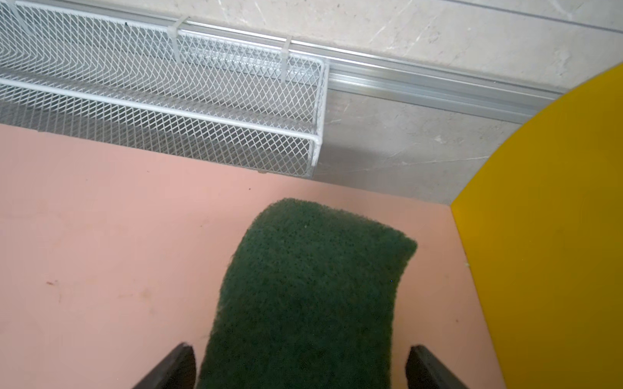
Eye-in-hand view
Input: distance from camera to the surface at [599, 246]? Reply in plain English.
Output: The surface at [599, 246] sits about 3.7 inches away.
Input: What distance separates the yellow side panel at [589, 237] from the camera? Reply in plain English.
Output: Close to 3.8 inches.
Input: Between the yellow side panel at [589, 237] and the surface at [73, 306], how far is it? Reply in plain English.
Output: Straight line: 8.0 inches.
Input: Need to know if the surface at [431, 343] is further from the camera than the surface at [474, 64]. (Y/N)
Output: N.
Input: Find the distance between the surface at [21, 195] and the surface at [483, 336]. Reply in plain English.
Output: My estimate is 9.6 inches.
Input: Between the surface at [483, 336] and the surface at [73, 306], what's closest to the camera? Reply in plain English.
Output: the surface at [73, 306]
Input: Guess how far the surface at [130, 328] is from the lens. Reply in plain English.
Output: 4.0 inches or so.
